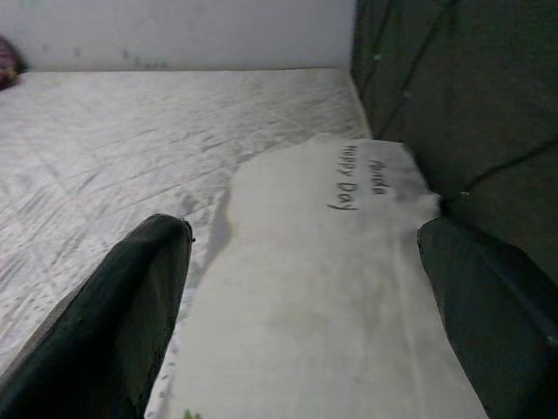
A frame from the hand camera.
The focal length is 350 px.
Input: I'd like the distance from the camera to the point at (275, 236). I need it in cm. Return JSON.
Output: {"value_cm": 37.4}
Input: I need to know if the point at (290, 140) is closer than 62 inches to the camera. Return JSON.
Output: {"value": true}
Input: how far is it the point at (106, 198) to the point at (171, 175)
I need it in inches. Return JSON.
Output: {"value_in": 5.4}
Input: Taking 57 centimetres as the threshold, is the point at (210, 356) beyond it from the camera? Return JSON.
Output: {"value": false}
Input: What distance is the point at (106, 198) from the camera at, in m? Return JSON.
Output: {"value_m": 0.711}
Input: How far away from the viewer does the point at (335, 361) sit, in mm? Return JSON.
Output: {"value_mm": 268}
